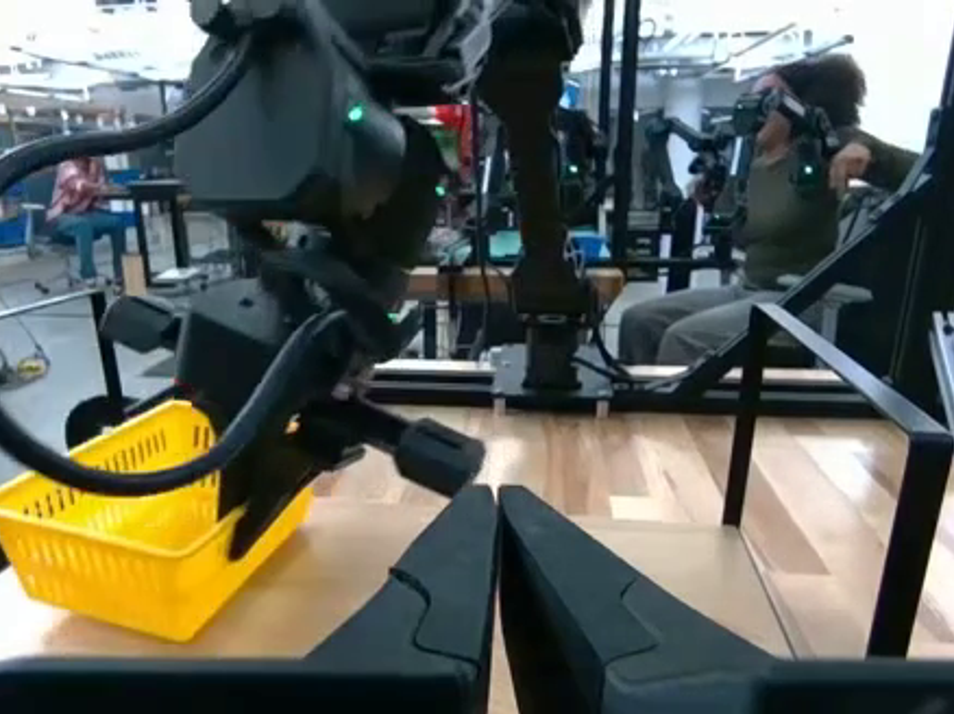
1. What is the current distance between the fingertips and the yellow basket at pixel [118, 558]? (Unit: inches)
The gap is 10.3 inches.
